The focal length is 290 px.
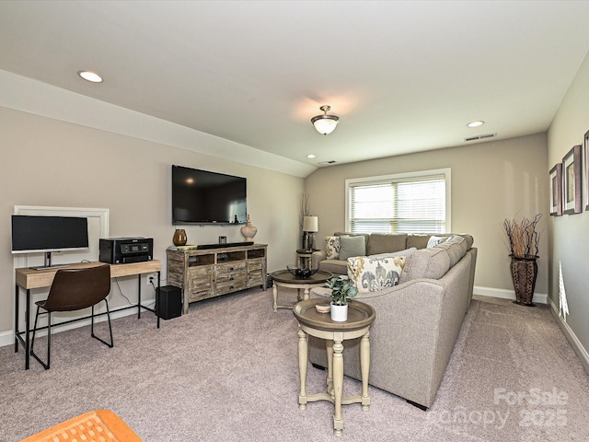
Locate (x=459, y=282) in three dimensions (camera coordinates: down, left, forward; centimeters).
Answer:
(49, -132, 230)

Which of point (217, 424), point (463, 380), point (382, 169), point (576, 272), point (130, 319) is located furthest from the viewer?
point (382, 169)

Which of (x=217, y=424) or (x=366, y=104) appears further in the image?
(x=366, y=104)

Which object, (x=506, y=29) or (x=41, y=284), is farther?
(x=41, y=284)

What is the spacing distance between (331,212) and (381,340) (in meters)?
4.51

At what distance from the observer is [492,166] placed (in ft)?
14.8

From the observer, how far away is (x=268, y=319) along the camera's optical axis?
11.3 ft

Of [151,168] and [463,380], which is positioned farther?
[151,168]

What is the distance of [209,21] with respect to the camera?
185 cm

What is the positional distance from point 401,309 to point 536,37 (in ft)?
6.84

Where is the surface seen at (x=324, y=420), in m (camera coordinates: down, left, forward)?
(1.18, -0.18, 1.71)

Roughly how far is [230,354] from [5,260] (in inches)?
92.7

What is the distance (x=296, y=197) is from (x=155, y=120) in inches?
136

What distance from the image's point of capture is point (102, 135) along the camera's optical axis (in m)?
3.42

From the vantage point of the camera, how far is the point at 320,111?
3303mm

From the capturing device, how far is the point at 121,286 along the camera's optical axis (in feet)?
11.8

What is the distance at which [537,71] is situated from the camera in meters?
2.46

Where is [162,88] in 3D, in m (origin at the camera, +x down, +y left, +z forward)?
(-1.27, 1.27, 2.78)

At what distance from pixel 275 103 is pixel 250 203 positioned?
8.22 ft

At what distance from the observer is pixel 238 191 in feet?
16.3

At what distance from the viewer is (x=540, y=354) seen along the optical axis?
8.29 ft

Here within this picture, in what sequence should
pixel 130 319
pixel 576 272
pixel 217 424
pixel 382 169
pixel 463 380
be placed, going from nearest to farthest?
pixel 217 424 → pixel 463 380 → pixel 576 272 → pixel 130 319 → pixel 382 169

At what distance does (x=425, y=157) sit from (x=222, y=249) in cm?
383
